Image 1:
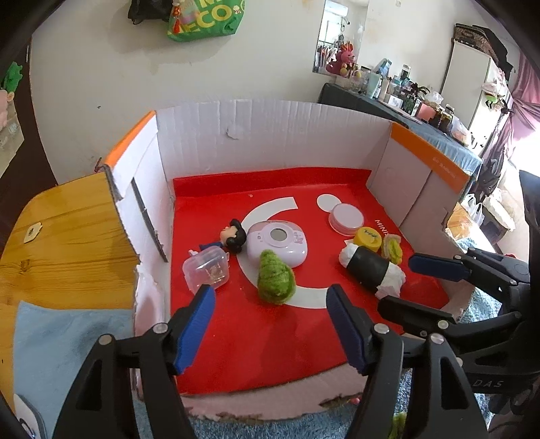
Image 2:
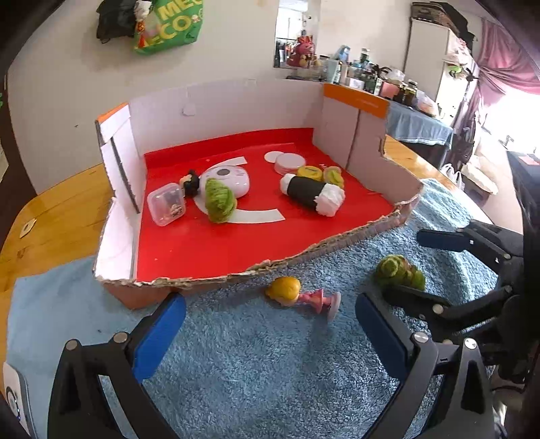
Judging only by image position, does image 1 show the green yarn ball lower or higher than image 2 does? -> lower
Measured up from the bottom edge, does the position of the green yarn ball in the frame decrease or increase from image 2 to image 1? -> decrease
